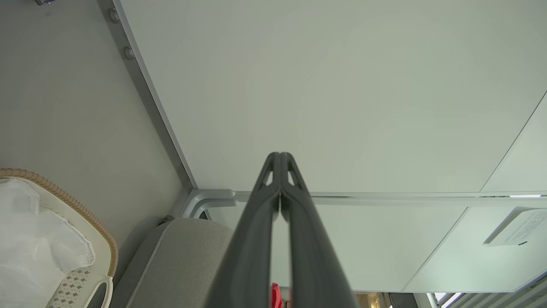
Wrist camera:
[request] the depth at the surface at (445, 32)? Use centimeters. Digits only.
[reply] 46.3
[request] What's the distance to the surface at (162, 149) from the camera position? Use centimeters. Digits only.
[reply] 77.1
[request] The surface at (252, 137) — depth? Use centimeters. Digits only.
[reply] 69.8
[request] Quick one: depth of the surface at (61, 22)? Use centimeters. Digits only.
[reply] 42.0
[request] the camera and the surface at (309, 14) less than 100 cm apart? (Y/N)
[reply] Y
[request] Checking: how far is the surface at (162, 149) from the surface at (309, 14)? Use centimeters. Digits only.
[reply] 65.9
